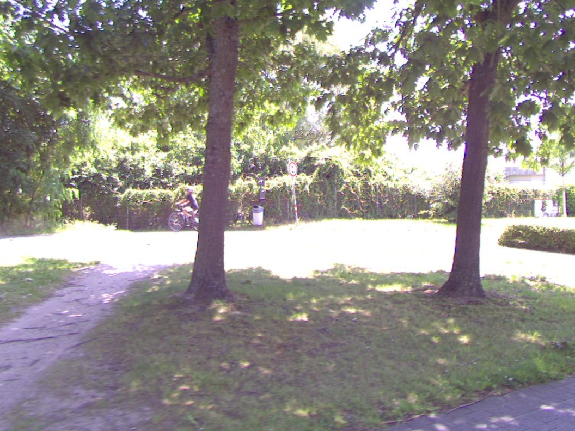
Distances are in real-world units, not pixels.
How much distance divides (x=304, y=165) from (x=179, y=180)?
5493mm

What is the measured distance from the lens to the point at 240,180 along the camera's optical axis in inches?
839

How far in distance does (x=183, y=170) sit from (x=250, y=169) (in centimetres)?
298

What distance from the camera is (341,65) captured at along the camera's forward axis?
9.23 metres

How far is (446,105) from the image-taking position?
331 inches

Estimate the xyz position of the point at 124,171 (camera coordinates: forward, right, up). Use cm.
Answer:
(2363, -736, 189)

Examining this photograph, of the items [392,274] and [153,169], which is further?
[153,169]

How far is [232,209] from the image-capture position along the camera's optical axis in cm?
2208

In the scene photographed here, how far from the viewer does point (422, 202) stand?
26.9m

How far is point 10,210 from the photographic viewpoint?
56.8 ft

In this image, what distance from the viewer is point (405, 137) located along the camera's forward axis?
10523 millimetres

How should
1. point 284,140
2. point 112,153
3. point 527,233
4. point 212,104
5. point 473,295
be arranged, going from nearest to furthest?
point 212,104
point 473,295
point 527,233
point 112,153
point 284,140

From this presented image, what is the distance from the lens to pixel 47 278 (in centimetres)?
809

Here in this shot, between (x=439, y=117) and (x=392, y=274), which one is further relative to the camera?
(x=392, y=274)

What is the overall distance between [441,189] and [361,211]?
3.56m

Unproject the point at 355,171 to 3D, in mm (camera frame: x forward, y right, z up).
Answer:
(24481, 3014, 1945)

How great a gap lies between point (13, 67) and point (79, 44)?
1303 millimetres

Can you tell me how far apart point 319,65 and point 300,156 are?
14043 mm

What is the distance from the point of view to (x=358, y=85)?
1005 cm

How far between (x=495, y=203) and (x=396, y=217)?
10.1m

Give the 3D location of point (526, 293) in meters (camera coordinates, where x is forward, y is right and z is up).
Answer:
(8.03, 3.37, -1.05)

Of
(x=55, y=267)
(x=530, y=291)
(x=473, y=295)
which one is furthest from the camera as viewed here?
(x=55, y=267)

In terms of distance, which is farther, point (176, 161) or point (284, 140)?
point (284, 140)
